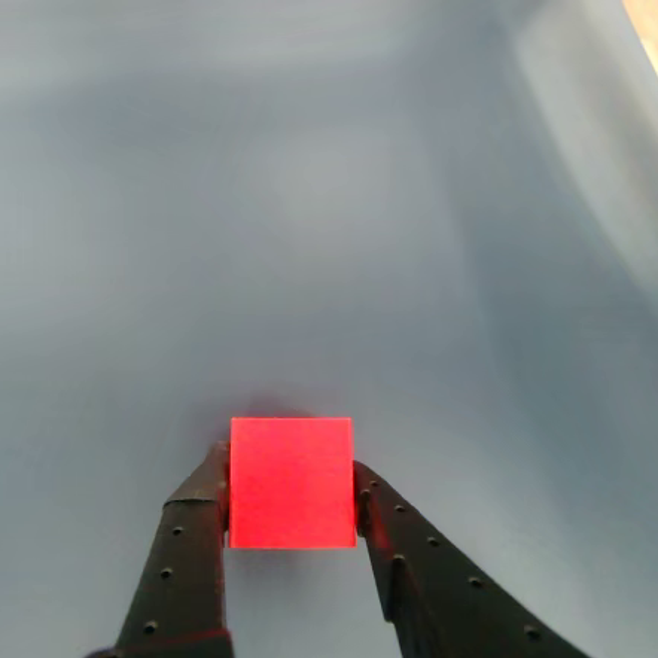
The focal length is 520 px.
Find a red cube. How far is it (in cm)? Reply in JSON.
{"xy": [291, 465], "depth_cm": 13.6}
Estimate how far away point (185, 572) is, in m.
0.093
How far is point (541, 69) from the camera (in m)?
0.215
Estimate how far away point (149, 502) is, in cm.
17.4
